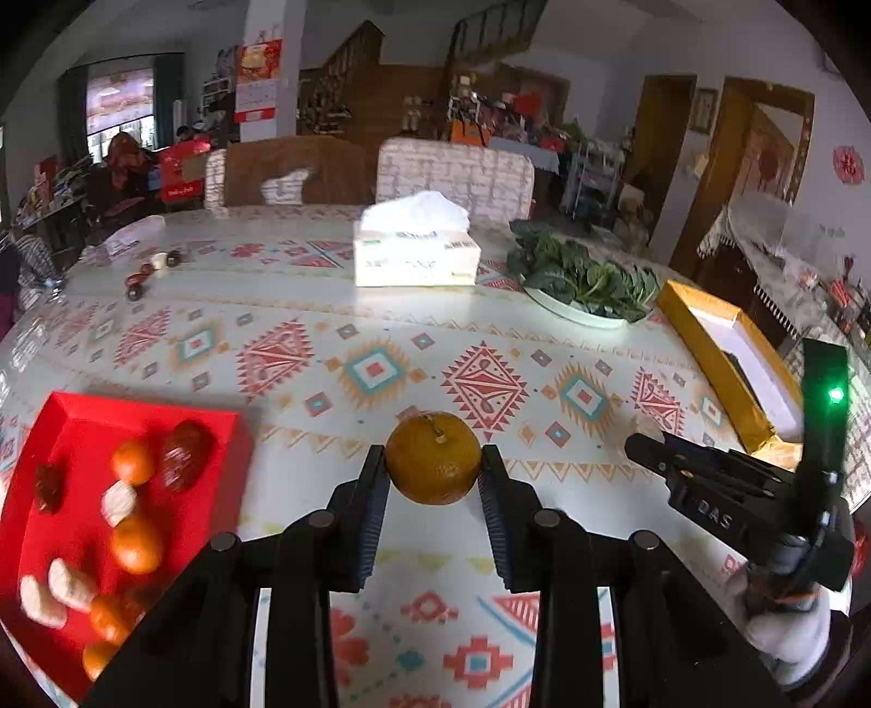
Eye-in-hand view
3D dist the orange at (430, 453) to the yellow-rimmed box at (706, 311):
62 cm
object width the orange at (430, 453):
3 cm
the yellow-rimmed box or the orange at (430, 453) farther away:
the yellow-rimmed box
